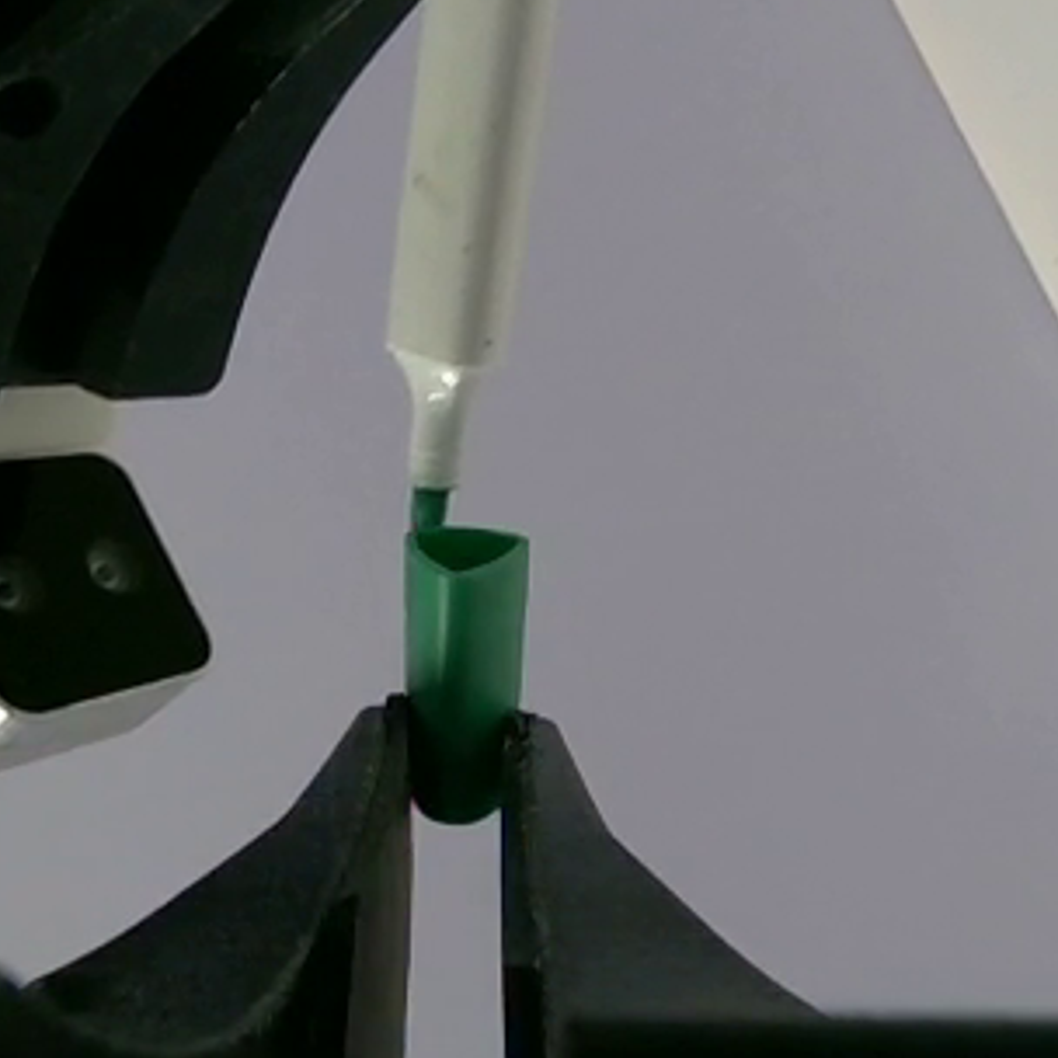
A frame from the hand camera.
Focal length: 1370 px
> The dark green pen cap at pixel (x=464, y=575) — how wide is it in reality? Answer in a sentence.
A gripper closing on the dark green pen cap at pixel (x=464, y=575) needs an opening of about 11 mm.
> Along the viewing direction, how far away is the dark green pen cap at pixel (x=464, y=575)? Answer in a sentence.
The dark green pen cap at pixel (x=464, y=575) is at a depth of 132 mm.
